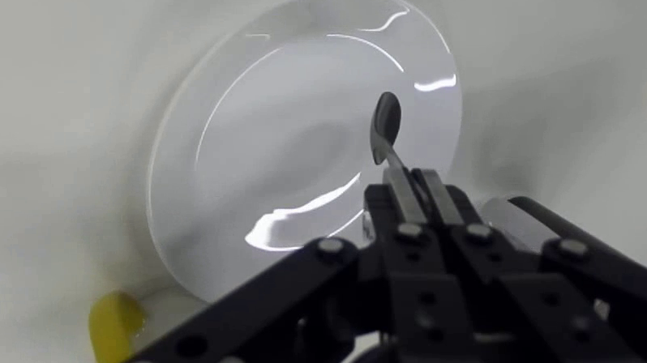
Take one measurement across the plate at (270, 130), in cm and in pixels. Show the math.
Real size ≈ 17.9 cm
Opposite edges: (147, 191), (456, 70)
Size in the image = √((456 - 147)² + (191 - 70)²) = 332 px
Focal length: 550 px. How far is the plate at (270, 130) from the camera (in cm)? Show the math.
Depth = focal length × real size / size in the image = 550 × 17.9 / 332 = 29.7 cm
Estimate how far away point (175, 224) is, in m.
0.272
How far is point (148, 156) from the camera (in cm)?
26.4
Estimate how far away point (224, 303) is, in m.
0.101
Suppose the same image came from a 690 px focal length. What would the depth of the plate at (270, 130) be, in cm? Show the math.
Depth = focal length × real size / size in the image = 690 × 17.9 / 332 = 37.2 cm
